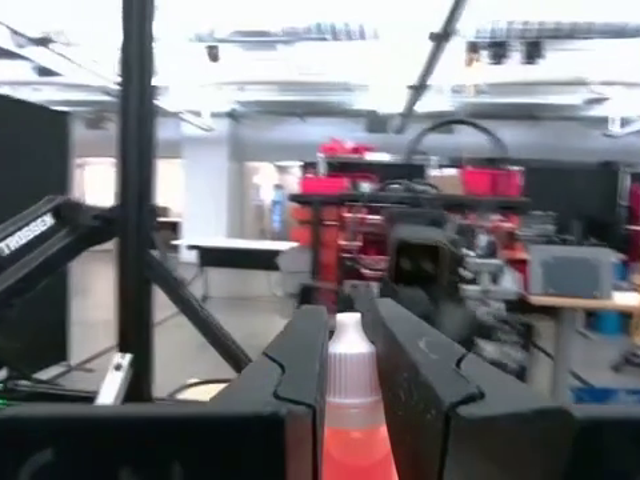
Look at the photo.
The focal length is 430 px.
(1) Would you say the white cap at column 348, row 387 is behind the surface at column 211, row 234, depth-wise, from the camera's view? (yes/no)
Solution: no
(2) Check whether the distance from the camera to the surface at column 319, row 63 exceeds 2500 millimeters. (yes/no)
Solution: yes
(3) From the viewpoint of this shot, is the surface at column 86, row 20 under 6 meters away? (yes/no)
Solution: yes
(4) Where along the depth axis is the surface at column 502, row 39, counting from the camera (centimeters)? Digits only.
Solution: 371.3
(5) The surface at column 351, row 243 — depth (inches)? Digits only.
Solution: 84.7
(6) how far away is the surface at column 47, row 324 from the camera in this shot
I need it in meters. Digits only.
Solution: 2.858
